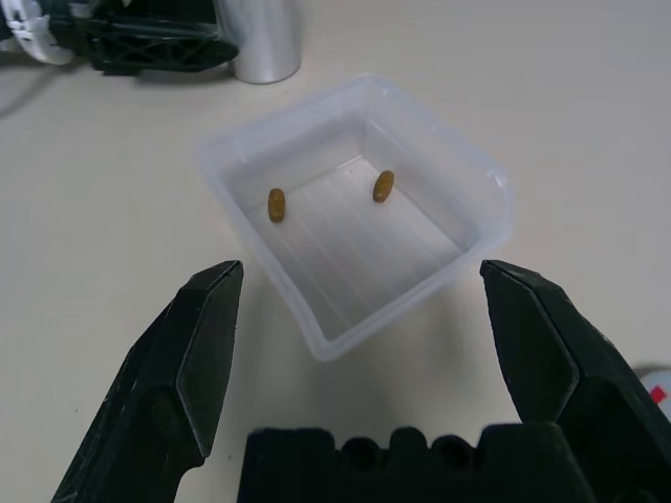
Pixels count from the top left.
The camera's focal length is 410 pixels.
real distance the spot at (197, 399) to the medicine at (384, 186) ... 14 centimetres
distance from the spot at (191, 389) to the spot at (110, 38) ... 21 centimetres
the spot at (124, 412) distance from the spot at (367, 475) ... 4 centimetres
Euclidean distance the spot at (363, 460) to the spot at (123, 485) ... 4 centimetres
the medicine at (384, 186) vs the spot at (367, 475) depth delta ... 14 centimetres
